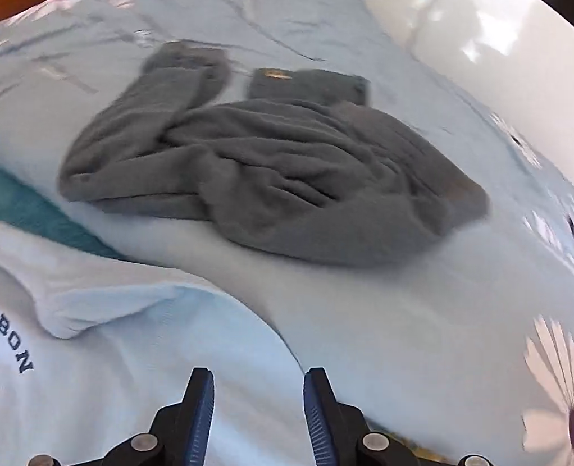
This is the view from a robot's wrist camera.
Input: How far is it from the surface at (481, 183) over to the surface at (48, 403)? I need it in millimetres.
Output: ~597 mm
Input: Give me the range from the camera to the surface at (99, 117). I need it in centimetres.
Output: The camera is 28.0 cm from the surface at (99, 117).
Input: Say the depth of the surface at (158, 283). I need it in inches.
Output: Depth: 7.9 in.
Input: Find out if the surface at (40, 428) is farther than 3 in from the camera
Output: yes
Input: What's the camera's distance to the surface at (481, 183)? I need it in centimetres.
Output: The depth is 48.8 cm.
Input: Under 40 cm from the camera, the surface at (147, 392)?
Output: yes
